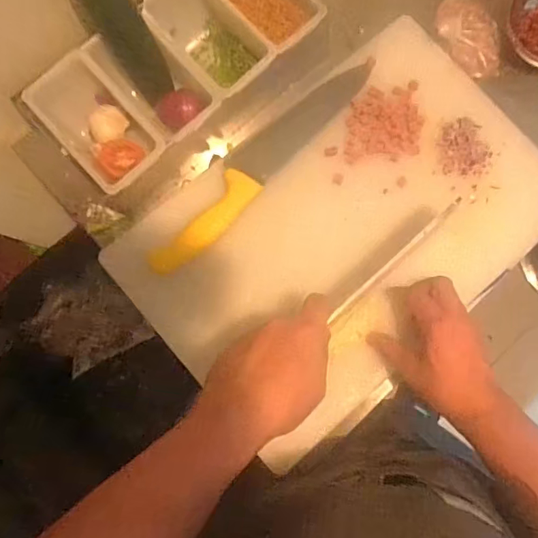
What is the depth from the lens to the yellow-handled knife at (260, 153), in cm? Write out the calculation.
Edges: (370, 58), (160, 273)
True span across the view ≈ 32.4 cm
Span in pixels = √((370 - 160)² + (273 - 58)²) = 301 px
Focal length ≈ 490 px
Depth = focal length · true span / span in pixels = 490 · 32.4 / 301 = 52.7 cm
